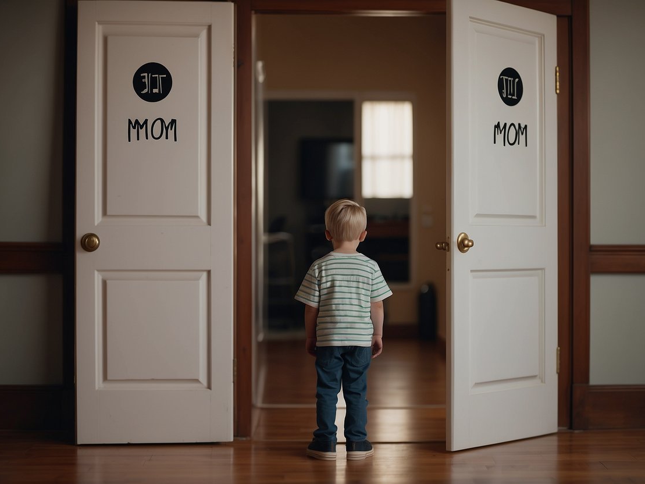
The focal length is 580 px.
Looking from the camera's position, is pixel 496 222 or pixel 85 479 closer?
pixel 85 479

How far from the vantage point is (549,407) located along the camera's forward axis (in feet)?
9.07

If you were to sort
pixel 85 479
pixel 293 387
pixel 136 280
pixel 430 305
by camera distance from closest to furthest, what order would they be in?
pixel 85 479, pixel 136 280, pixel 293 387, pixel 430 305

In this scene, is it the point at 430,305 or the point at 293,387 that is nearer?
the point at 293,387

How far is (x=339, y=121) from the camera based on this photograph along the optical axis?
26.2 feet

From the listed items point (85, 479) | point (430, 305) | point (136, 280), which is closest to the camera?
point (85, 479)

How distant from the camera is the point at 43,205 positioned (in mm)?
2767

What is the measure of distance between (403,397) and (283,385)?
81cm

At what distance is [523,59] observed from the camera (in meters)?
2.71

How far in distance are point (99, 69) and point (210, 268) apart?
1009mm

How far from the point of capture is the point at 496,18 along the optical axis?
260cm

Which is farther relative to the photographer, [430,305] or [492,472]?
[430,305]

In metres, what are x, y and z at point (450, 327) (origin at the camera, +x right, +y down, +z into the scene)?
(0.55, 0.37, 2.52)

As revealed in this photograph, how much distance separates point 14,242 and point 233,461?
1.45 m

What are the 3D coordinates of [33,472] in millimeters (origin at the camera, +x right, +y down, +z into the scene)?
(-1121, 892, 2269)

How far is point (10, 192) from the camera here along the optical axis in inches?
109

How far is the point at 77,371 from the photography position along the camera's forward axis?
2.56 m

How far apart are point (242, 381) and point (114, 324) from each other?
2.07 ft

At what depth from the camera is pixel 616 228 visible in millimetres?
2887

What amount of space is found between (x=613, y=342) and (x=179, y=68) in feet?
8.03

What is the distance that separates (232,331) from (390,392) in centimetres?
135

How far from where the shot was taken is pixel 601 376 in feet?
9.43

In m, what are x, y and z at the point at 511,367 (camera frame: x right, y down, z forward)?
(0.86, 0.57, 2.65)
